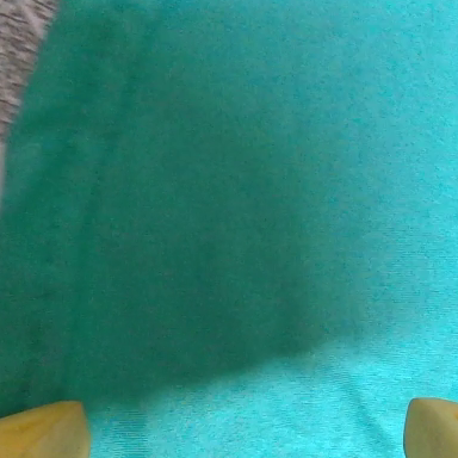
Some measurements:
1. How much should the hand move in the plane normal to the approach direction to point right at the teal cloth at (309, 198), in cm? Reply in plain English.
Go 1.5 cm right and 3.6 cm up.
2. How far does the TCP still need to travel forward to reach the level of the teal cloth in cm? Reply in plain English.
Approximately 3.5 cm.
